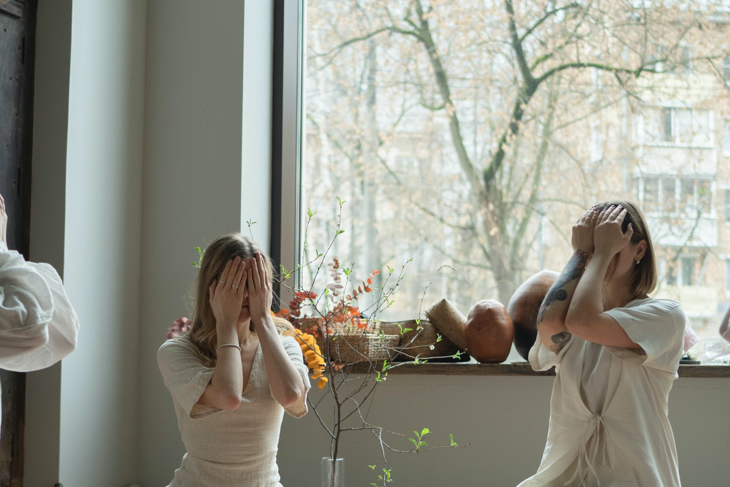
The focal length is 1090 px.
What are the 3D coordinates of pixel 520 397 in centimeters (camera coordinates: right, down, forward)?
(62, 61, 437)

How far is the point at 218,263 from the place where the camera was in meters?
3.09

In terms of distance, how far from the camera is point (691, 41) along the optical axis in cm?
478

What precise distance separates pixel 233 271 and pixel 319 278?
199 cm

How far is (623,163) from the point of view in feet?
15.8

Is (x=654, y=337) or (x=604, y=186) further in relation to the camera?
(x=604, y=186)

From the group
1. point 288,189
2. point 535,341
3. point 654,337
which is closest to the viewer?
point 654,337

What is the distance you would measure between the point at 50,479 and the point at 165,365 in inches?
61.2

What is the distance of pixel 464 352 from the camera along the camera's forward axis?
460cm

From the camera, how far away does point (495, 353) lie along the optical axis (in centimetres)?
442

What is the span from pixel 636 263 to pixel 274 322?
3.49 feet

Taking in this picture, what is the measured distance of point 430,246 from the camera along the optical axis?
198 inches

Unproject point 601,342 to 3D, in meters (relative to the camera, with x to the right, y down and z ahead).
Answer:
(0.64, 0.27, 3.01)

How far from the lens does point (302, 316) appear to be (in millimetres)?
4235

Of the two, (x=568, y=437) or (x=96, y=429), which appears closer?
(x=568, y=437)

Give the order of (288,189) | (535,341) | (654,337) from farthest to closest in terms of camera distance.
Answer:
(288,189) → (535,341) → (654,337)

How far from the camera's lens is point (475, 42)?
5044 mm

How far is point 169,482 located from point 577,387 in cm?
231

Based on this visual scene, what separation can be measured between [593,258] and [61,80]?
8.16ft

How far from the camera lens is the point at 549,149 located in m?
4.91

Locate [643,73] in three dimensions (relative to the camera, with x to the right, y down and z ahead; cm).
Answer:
(120, -73, 481)

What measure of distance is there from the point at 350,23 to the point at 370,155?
646mm

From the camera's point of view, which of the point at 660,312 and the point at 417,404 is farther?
the point at 417,404
